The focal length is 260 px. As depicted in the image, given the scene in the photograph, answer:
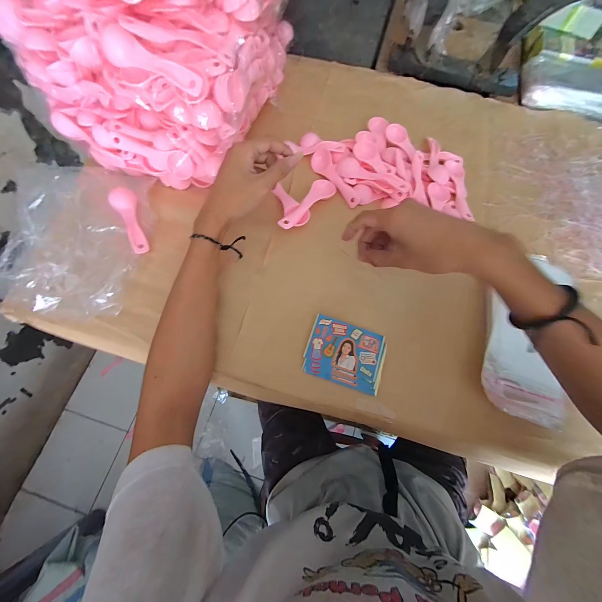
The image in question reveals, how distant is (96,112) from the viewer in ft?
1.21

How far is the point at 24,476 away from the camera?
1.07 metres

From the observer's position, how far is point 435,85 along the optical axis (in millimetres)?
503

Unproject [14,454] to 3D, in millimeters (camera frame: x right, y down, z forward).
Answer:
(-1086, 580, 1003)

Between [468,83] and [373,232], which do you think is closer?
[373,232]

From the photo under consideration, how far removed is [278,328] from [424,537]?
0.41 m

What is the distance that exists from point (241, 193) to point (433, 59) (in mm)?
493

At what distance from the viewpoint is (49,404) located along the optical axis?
108.5 cm

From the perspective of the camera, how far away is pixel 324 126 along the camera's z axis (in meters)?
0.46

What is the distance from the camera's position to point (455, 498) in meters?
0.50

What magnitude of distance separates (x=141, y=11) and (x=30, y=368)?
46.68 inches

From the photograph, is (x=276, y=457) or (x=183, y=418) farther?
(x=276, y=457)

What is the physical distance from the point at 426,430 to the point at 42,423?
1461 mm

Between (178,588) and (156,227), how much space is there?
40.0cm

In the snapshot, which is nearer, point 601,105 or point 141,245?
point 141,245

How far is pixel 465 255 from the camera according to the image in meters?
0.24

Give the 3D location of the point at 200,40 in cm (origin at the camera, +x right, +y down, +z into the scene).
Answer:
(-11.2, -29.1, 29.6)

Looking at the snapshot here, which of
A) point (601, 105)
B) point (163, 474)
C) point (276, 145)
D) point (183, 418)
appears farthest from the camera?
point (601, 105)

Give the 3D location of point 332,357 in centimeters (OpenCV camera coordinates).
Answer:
(3.9, 7.1, 33.3)

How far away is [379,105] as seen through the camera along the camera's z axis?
47.8 cm

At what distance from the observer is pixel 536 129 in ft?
1.55

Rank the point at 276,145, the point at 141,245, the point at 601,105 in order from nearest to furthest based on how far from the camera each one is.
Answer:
the point at 276,145 → the point at 141,245 → the point at 601,105

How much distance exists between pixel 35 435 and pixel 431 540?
143.8 centimetres
